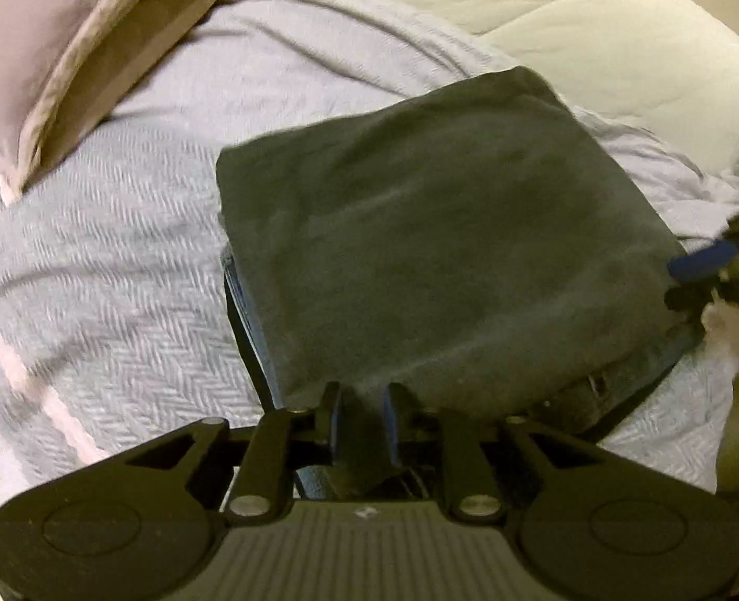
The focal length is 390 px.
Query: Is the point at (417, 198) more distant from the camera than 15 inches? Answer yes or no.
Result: no
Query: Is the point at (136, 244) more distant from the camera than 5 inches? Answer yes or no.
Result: yes
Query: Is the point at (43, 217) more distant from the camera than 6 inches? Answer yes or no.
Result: yes
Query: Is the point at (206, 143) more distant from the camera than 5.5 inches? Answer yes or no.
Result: yes
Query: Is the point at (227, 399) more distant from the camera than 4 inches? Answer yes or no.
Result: yes
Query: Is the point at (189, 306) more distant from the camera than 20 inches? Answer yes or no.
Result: no
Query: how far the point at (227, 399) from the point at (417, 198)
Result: 6.9 inches
